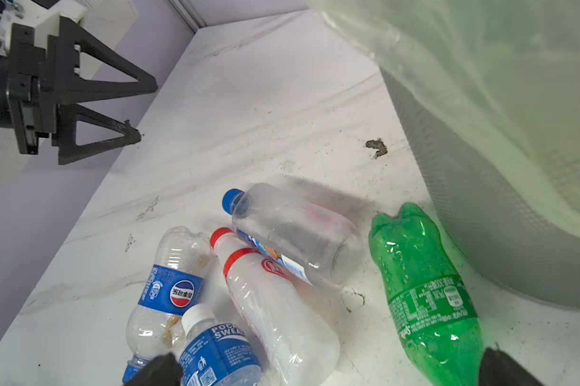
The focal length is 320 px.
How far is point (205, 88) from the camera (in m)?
0.61
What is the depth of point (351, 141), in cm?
40.8
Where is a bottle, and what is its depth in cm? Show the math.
Position in the image: (437, 323)
Edges: (401, 342), (475, 312)
Span in pixels = sqrt((475 - 401)^2 + (342 - 312)^2) = 80 px
True span: about 5.6 cm
Distance from the camera = focal length * true span / span in pixels = 320 * 5.6 / 80 = 22.4 cm
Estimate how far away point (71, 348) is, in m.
0.44
